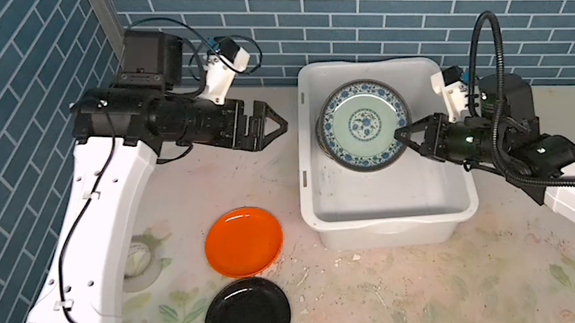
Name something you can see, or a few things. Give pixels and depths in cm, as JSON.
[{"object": "black plate", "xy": [248, 318], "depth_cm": 85.6}]
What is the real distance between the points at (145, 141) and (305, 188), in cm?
42.5
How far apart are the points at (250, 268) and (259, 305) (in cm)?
7.6
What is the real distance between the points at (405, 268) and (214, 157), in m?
0.495
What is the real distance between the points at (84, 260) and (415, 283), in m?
0.631
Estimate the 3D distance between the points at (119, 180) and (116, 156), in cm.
2.3
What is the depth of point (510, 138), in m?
0.617
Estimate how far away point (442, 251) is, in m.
0.951
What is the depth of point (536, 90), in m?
1.256
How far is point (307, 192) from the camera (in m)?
0.869
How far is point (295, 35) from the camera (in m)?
1.141
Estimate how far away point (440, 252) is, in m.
0.951
